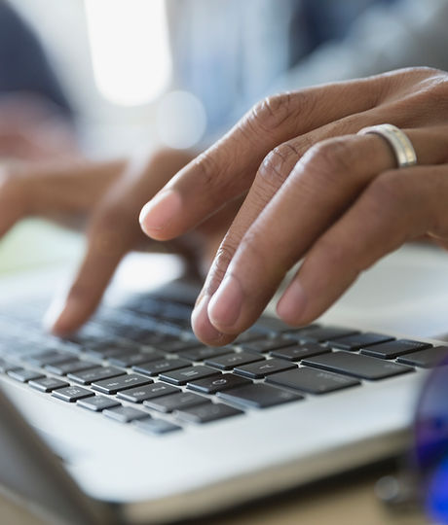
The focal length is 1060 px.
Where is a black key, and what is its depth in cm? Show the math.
Location: (356, 366)
Edge pixels: (302, 361), (411, 370)
Apparent size = √((411 - 302)² + (370 - 361)²) = 109 px
Actual size ≈ 3.5 cm
Distance from the camera = focal length · actual size / apparent size = 1060 · 3.5 / 109 = 34.0 cm
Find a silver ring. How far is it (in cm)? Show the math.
Location: (394, 143)
Edge pixels: (370, 125), (416, 161)
Apparent size = √((416 - 370)² + (161 - 125)²) = 58 px
Actual size ≈ 1.9 cm
Distance from the camera = focal length · actual size / apparent size = 1060 · 1.9 / 58 = 34.7 cm
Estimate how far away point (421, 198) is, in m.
0.318
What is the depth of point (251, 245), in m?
0.329
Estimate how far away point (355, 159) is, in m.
0.327
